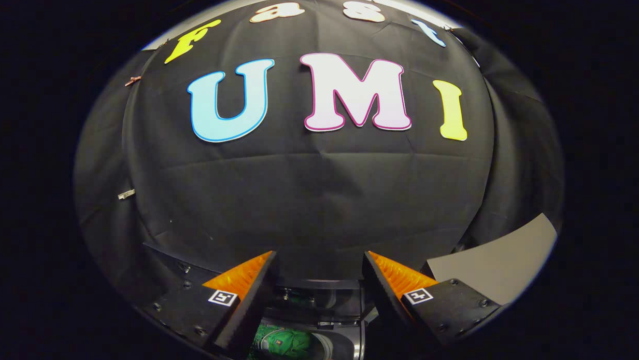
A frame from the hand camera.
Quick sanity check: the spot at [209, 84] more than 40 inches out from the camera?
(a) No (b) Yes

a

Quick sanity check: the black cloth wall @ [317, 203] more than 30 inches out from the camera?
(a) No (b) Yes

a

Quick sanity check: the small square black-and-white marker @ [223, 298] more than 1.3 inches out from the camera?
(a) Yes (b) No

a

